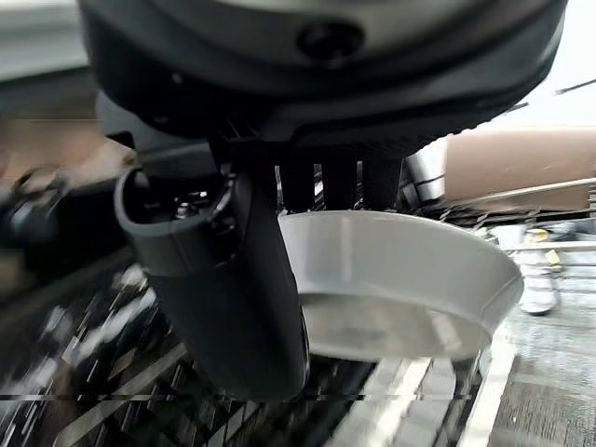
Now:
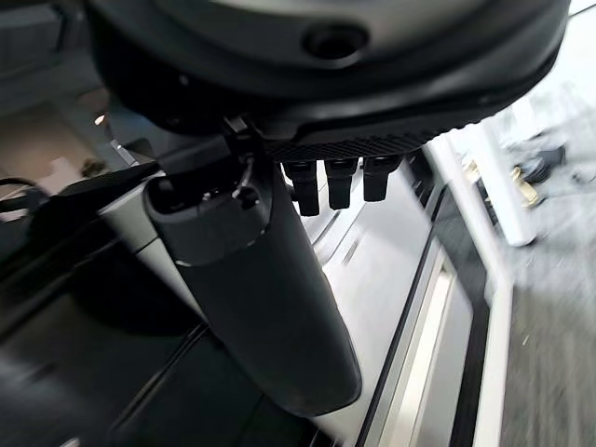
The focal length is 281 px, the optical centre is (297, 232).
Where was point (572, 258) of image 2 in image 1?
[584, 336]
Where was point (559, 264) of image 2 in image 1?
[569, 341]
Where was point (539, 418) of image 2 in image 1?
out of view
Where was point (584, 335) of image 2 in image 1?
[577, 423]
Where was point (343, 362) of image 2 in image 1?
on the gripper
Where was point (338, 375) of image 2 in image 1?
on the gripper
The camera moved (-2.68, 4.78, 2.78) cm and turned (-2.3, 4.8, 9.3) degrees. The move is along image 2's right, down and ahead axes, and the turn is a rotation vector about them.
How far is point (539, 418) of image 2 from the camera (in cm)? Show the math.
Same point in image 1: out of view, so can't triangulate
Estimated depth ~ 45.8 cm
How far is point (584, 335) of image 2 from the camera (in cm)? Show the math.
Same point in image 1: (577, 423)
Lens distortion: too large to triangulate
Estimated depth ~ 51.1 cm
